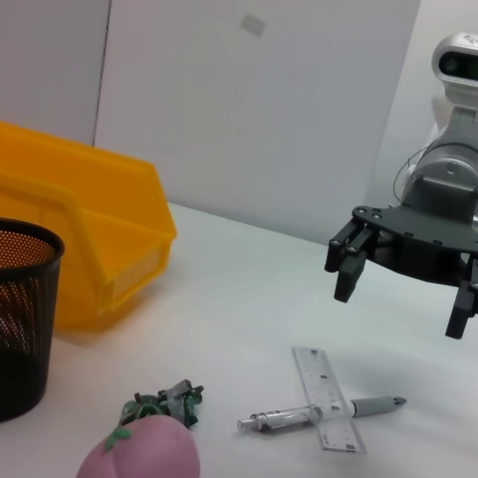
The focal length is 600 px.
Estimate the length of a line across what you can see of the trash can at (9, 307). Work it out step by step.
Real size ~ 12.6 cm
Edges: (9, 220), (9, 418)
Apparent size = 418 - 220 = 198 px
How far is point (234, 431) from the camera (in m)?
0.409
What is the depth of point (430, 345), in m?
0.608
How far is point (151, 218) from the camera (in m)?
0.569
